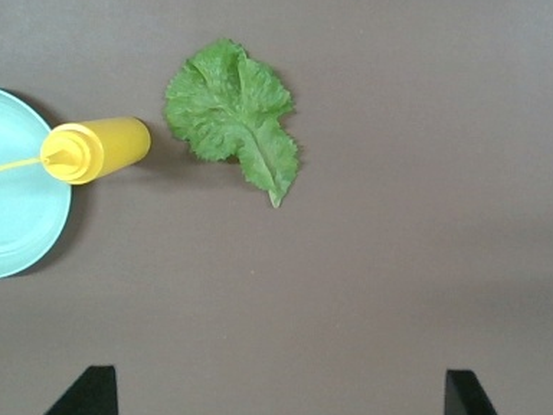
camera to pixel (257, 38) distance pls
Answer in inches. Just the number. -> 21.5
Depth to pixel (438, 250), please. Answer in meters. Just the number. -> 0.573
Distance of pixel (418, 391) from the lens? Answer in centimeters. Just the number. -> 60.6
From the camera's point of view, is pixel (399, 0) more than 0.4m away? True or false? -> True
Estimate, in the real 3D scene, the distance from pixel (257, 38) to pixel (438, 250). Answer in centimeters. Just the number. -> 28.4
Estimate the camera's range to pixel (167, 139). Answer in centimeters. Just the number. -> 57.4
